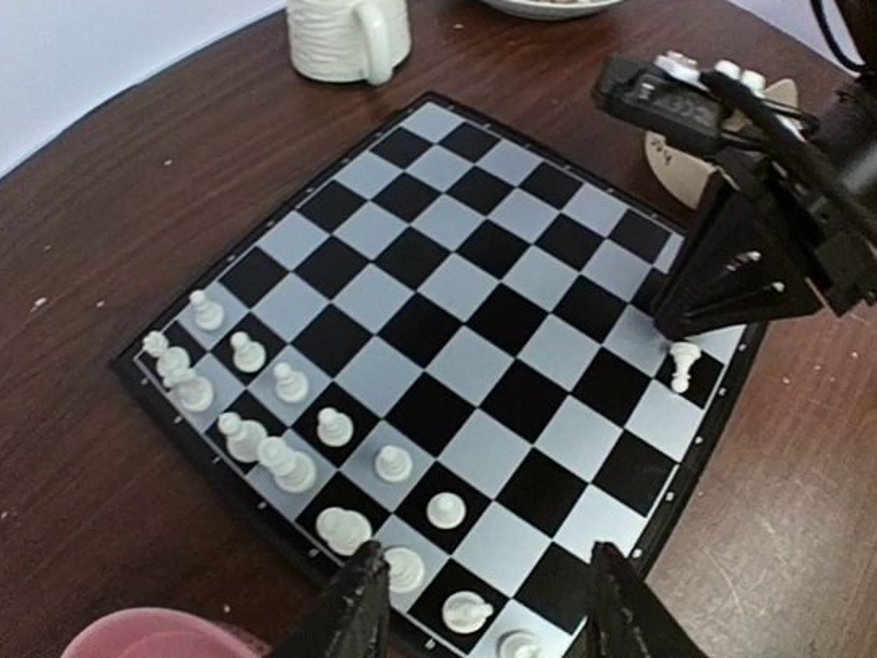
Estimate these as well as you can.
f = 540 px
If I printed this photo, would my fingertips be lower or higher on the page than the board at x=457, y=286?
In the photo, the fingertips appear lower than the board at x=457, y=286.
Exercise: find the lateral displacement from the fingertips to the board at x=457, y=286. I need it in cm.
My estimate is 1.7 cm left.
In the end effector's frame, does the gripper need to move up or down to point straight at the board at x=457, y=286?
Shift down.
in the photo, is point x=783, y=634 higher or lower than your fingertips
Point x=783, y=634 is lower in the photo.
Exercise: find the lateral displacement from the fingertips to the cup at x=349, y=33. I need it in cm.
My estimate is 10.4 cm left.
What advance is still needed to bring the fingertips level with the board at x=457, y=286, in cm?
Around 19.7 cm to go.
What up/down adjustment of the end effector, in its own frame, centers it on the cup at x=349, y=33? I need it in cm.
Shift 10.8 cm up.
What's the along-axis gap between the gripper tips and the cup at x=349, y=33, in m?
About 0.341 m.
